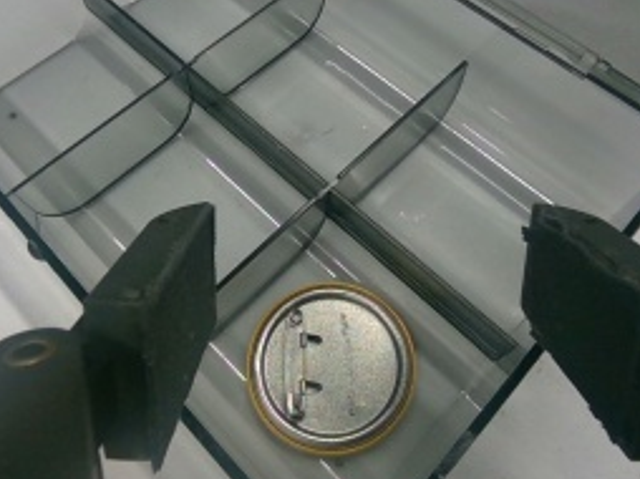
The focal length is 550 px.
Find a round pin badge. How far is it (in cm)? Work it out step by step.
Location: (331, 366)
Endpoints: (330, 283), (330, 457)
Apparent size = 457 - 283 = 174 px
Actual size: about 4.4 cm
Distance from the camera = focal length * actual size / apparent size = 550 * 4.4 / 174 = 13.9 cm
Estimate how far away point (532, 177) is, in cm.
17.1
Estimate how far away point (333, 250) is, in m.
0.157
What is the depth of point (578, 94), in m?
0.184
